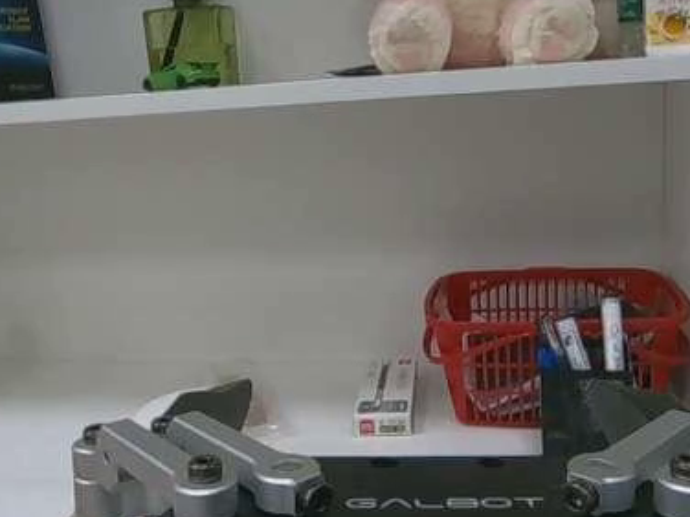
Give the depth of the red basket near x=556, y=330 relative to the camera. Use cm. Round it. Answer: Estimated at 63 cm.
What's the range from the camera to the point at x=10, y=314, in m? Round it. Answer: 1.02 m, roughly.
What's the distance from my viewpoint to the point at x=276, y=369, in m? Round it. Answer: 0.93 m or so.
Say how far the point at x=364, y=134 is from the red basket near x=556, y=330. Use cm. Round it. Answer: My estimate is 35 cm.
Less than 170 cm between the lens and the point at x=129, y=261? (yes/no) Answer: Yes.
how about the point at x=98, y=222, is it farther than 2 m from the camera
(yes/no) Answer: No.
